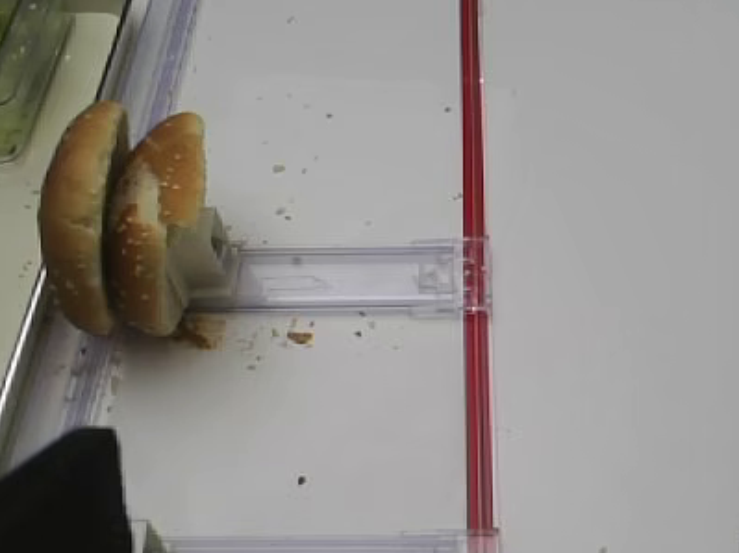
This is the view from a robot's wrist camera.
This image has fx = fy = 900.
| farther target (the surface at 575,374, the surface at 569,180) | surface at 569,180 |
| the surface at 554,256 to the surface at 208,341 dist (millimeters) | 158 |
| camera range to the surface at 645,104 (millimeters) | 458 |
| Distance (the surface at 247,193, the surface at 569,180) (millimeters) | 157 |
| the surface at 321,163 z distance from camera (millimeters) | 452 |
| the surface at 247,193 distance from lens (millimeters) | 445 |
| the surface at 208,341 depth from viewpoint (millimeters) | 398 |
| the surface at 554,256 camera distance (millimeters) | 407 |
